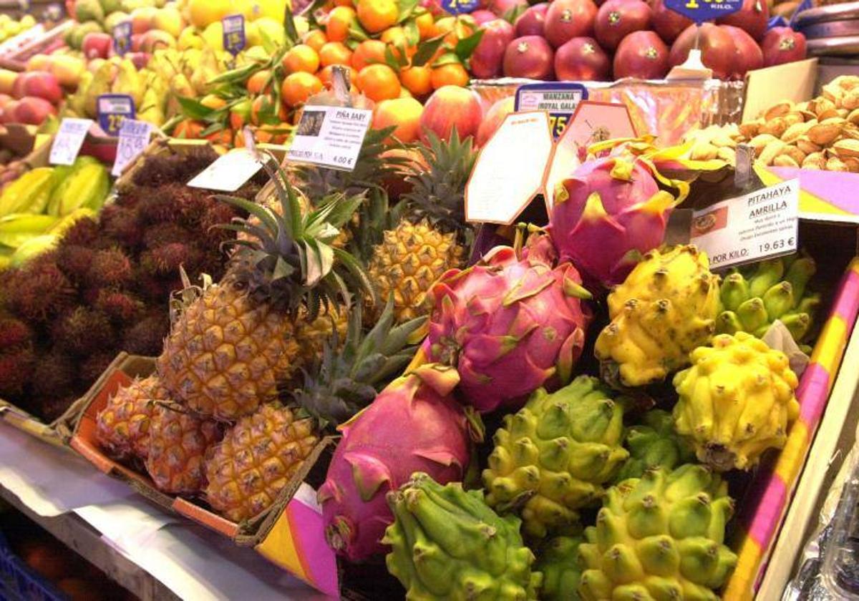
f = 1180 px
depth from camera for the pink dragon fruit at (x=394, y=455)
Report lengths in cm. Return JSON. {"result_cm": 80.8}
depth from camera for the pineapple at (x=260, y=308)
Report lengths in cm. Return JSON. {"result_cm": 96.7}
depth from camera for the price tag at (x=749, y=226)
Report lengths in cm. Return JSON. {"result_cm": 85.5}
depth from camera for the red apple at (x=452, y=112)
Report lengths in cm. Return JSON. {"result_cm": 132.7}
